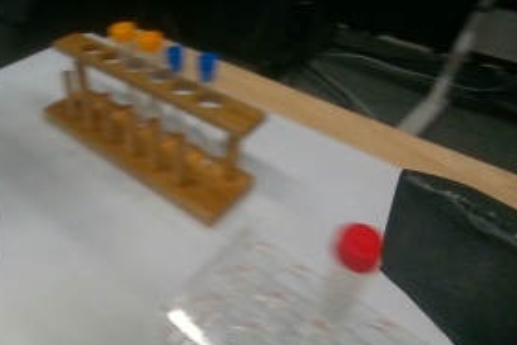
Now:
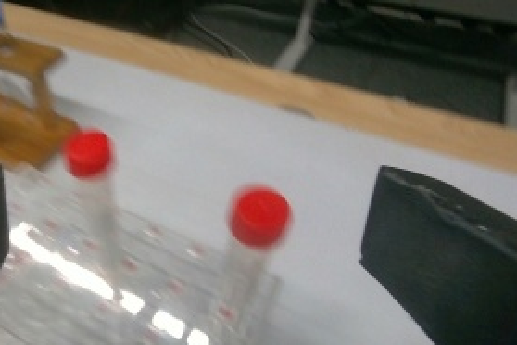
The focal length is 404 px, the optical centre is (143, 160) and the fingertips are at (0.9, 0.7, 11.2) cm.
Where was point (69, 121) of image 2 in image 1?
[248, 175]
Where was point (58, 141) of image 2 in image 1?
[236, 193]
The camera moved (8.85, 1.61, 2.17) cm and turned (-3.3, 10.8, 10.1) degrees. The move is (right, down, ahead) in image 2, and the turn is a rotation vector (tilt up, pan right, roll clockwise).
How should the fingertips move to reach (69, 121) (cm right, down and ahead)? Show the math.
Match in image 1: (248, 175)
Lens distortion: small
Corrected for the turn = (248, 175) rotated by (3.3, -10.8, -10.1) degrees = (169, 140)
Parallax in x = 169 - 69 = 100 px
Pixels from centre = 169 - 143 = 26 px
Depth = (focal length * move right - pixels from centre * move ahead) / parallax = (404 * 8.85 - 26 * 2.17) / 100 = (3575.4 - 56.42) / 100 = 3518.98 / 100 = 35.2 cm
Right of the camera = (x - centre x) * depth / focal length = (69 - 143) * 35.2 / 404 = -6.4 cm
Down from the camera = (y - centre y) * depth / focal length = (121 - 160) * 35.2 / 404 = -3.4 cm
Offset = (right, down, depth) - fingertips = (-6.4, -3.4, 35.2) - (0.9, 0.7, 11.2) = (-7.3, -4.1, 24.0) cm
Between the fingers? no
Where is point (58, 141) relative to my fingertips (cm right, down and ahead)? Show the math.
Match in image 1: (236, 193)
Lens distortion: small
Corrected for the turn = (236, 193) rotated by (3.3, -10.8, -10.1) degrees = (161, 159)
Parallax in x = 161 - 58 = 103 px
Pixels from centre = 161 - 143 = 18 px
Depth = (focal length * move right - pixels from centre * move ahead) / parallax = (404 * 8.85 - 18 * 2.17) / 103 = (3575.4 - 39.06) / 103 = 3536.34 / 103 = 34.3 cm
Right of the camera = (x - centre x) * depth / focal length = (58 - 143) * 34.3 / 404 = -7.2 cm
Down from the camera = (y - centre y) * depth / focal length = (141 - 160) * 34.3 / 404 = -1.6 cm
Offset = (right, down, depth) - fingertips = (-7.2, -1.6, 34.3) - (0.9, 0.7, 11.2) = (-8.1, -2.3, 23.1) cm
Between the fingers? no
